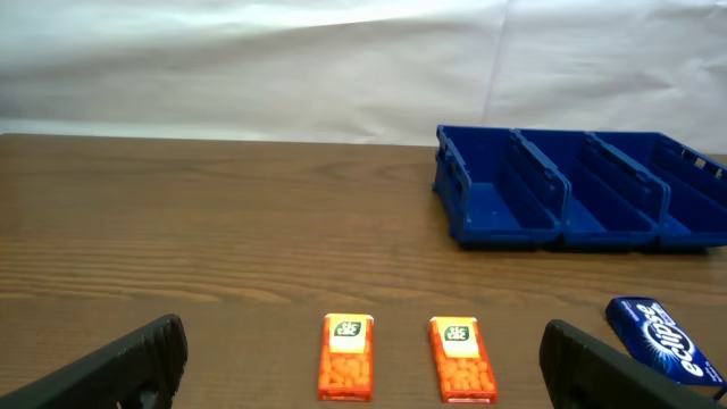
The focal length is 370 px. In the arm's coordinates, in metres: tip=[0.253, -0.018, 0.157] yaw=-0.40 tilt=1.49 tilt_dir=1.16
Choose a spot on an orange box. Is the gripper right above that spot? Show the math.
Orange box: at (468, 385)
Going straight down, the gripper lands: below the picture
Gap right in the picture ≈ 0.079 m
Gap up in the picture ≈ 0.091 m
Picture right, in the arm's axes = (cos(yaw), sin(yaw)) = (cos(-0.40), sin(-0.40)) = (0.921, -0.389)
Picture up, in the arm's axes = (-sin(yaw), cos(yaw)) = (0.389, 0.921)
Move = gap right × picture right + gap up × picture up = 0.079 × (0.921, -0.389) + 0.091 × (0.389, 0.921) = (0.108, 0.053) m
New position = tip + move = (0.253, -0.018) + (0.108, 0.053) = (0.361, 0.035) m
Length of the move = √(0.108² + 0.053²) = 0.120 m
Lined up (within 0.02 m)? 0.120 ≥ 0.02, so no
